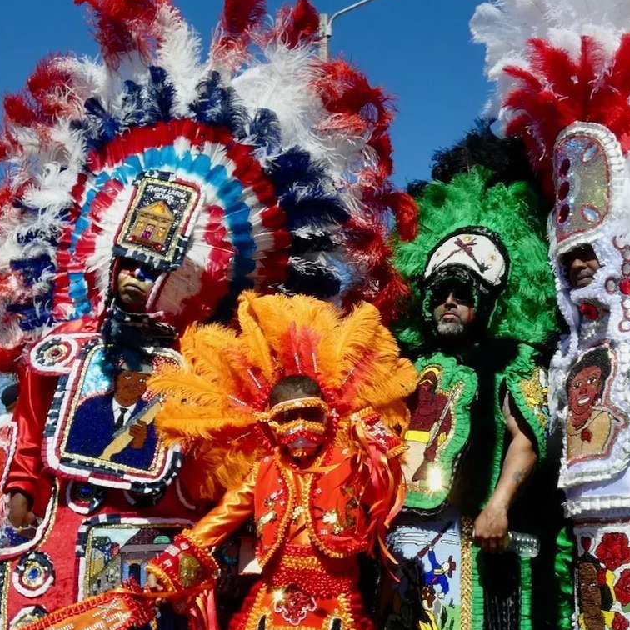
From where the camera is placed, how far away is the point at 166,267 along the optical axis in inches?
136

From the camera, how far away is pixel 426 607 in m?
3.48

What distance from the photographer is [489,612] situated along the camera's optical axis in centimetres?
344

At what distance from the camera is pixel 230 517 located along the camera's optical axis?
10.9 feet

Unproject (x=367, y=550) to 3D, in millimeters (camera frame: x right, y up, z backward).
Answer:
(170, -771, -3315)

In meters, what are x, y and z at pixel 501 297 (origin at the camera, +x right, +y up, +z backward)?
(0.69, 0.07, -3.82)

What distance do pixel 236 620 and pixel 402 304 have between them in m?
1.38

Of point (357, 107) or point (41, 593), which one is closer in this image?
point (41, 593)

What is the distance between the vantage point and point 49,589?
3305mm

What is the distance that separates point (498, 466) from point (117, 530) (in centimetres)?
133

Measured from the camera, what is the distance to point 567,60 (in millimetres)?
3619

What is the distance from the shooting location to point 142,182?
3.62 m

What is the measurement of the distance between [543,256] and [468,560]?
3.83 ft

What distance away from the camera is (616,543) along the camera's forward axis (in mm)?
3242

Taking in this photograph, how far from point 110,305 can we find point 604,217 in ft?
5.53

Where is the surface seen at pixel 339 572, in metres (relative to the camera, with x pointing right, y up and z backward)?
(0.08, -0.84, -3.30)

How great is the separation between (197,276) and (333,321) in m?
0.51

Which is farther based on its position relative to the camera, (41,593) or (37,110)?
(37,110)

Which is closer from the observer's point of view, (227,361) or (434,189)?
(227,361)

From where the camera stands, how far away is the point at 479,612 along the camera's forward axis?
342 cm

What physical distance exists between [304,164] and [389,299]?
1.99ft
